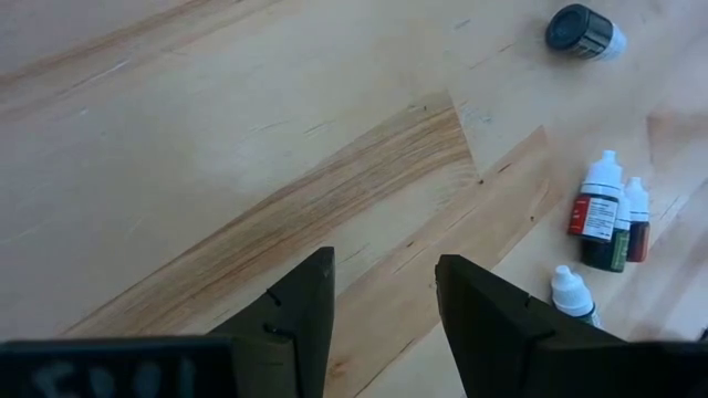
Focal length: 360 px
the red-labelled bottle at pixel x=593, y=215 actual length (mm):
48
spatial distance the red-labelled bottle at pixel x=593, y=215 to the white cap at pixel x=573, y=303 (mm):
46
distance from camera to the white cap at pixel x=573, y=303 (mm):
179
